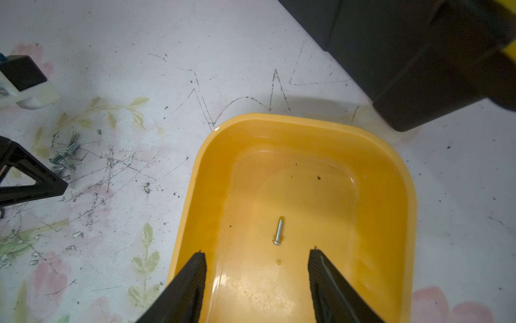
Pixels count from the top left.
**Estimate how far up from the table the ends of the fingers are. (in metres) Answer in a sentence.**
The fingertips are 0.105 metres off the table.

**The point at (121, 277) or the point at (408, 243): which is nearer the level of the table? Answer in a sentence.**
The one that's lower is the point at (121, 277).

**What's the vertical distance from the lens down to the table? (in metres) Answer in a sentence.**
The lens's height over the table is 0.206 metres.

